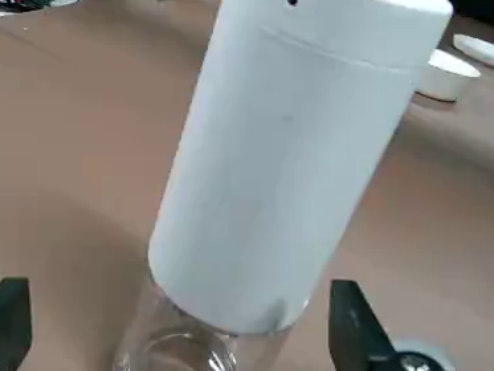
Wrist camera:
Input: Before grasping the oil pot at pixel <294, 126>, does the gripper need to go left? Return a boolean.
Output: false
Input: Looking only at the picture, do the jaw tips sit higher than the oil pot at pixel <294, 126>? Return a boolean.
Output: false
